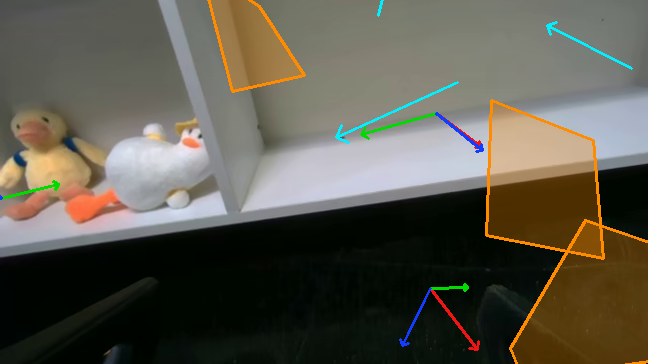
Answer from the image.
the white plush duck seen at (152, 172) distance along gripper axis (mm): 215
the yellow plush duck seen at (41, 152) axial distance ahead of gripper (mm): 283
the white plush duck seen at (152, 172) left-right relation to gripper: left
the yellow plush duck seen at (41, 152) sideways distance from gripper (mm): left: 339
